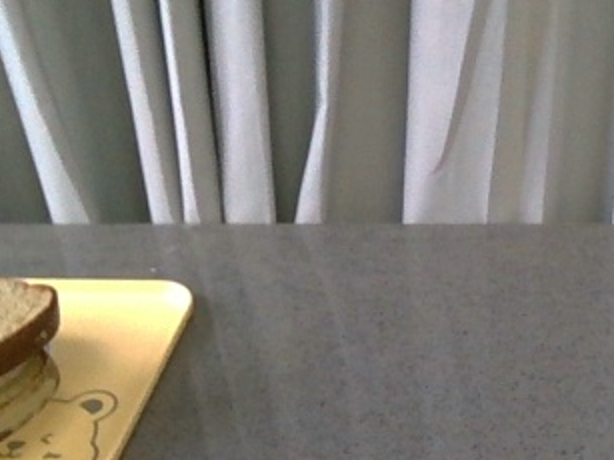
what is distance of pixel (465, 79) to the camera
Roughly is fine. Write numbers in words.
sixty-two centimetres
what is distance of pixel (89, 229) to the camera
Roughly is fine. Write numbers in words.
seventy-four centimetres
what is distance of pixel (249, 341) to the camera
Roughly is fine. Write numbers in words.
fifty-six centimetres
what is distance of pixel (169, 215) to the camera
Roughly is fine. Write numbers in words.
seventy-four centimetres
what is distance of pixel (287, 209) to the camera
Roughly is fine. Write numbers in words.
seventy-four centimetres
what is distance of pixel (49, 429) to the camera
Roughly is fine. Write numbers in words.
forty-nine centimetres
